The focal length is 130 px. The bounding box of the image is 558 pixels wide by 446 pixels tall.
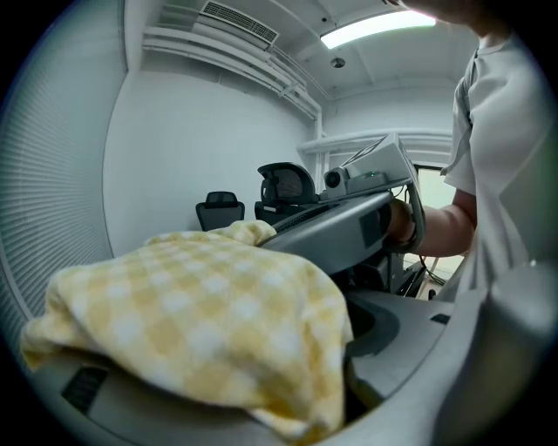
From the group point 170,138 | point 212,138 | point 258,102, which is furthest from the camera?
point 258,102

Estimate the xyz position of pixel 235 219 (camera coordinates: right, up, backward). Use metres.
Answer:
(-0.466, 0.022, -1.365)

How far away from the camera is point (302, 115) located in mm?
2224

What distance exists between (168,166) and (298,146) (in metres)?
2.12

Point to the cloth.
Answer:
[200,314]

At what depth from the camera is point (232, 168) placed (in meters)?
1.58

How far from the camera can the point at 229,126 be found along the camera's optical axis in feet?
4.64

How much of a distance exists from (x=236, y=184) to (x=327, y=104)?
237.3 centimetres

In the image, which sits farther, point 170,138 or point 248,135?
point 248,135

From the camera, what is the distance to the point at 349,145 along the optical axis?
71.72 inches

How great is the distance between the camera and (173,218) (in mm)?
1211

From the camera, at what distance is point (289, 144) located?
2170mm

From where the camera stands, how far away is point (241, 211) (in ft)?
4.63

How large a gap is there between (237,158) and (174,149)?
2.520ft

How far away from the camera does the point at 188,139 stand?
3.731ft

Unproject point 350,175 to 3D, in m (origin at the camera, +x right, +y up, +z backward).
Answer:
(0.079, 0.052, -0.134)

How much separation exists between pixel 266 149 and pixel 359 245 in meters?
2.13

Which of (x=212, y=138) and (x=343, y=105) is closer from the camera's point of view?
(x=212, y=138)
